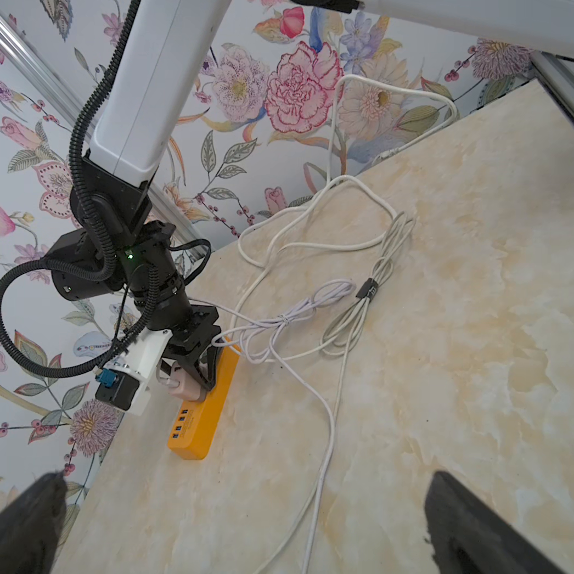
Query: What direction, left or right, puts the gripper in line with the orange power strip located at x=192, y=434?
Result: That's left.
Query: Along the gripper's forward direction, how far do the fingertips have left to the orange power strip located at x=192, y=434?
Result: Approximately 269 millimeters.
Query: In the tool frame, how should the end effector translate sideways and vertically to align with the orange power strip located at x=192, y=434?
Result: The gripper should go 68 millimeters to the left and 274 millimeters down.
